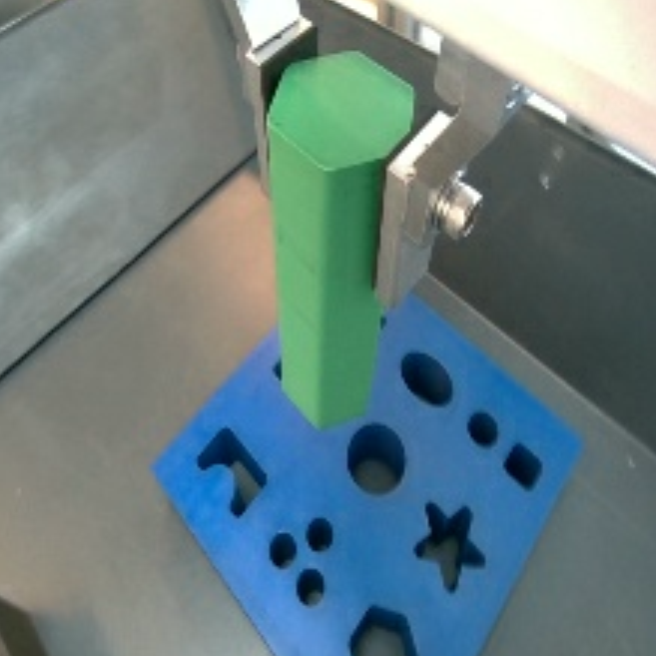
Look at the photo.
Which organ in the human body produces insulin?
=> The pancreas produces insulin.
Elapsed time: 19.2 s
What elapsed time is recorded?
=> 19.2 s
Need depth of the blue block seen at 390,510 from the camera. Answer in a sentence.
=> Its depth is about 33.5 cm.
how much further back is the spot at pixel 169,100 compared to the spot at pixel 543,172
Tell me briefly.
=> Looks like 17.5 cm.
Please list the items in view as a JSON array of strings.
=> ["green hexagonal peg", "metal gripper fingers", "bolt", "blue board with shaped holes", "grey surface", "grey panels"]
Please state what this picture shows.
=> A metal gripper holds a green hexagonal peg above a blue board with holes of various shapes.
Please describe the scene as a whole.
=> A two-fingered metal gripper is grasping a long green prism with a hexagonal top. Beneath it, a blue board with variously shaped cut-outs, including a star and several round holes, rests on a grey surface. Grey panels rise behind the board.
